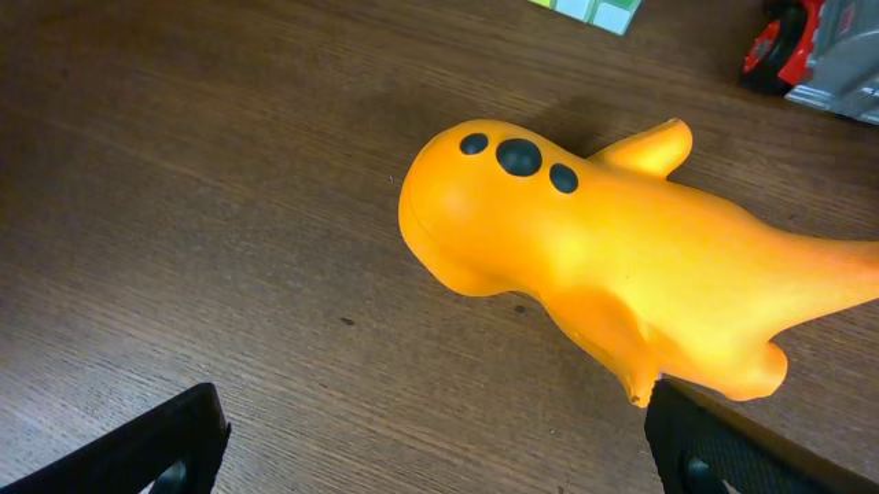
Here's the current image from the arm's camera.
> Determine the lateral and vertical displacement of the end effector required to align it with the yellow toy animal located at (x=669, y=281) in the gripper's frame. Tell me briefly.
2.7 in right and 0.2 in up, roughly.
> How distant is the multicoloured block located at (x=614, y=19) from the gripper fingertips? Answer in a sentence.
The gap is 8.1 in.
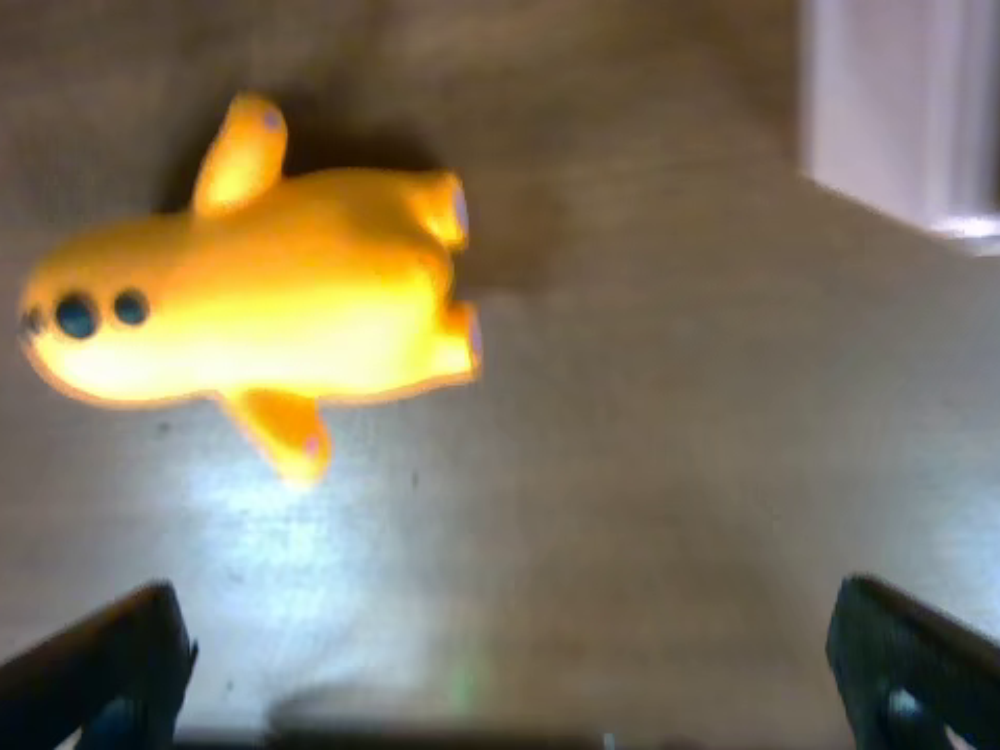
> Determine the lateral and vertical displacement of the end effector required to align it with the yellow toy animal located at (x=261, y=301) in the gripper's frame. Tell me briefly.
2.6 in left and 0.4 in up, roughly.
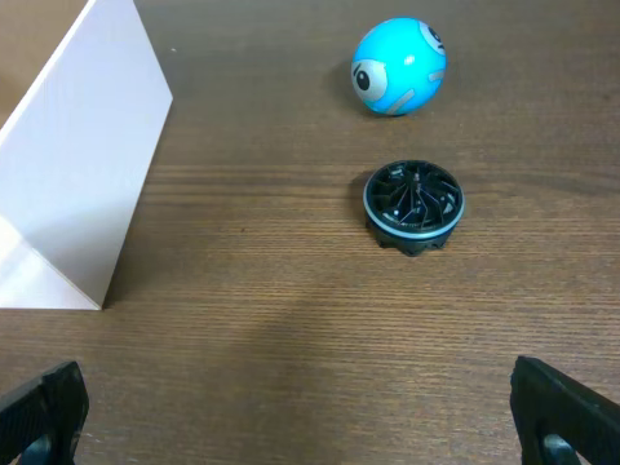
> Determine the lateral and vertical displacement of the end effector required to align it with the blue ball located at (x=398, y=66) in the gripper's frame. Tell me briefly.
2.6 in right and 2.2 in up, roughly.
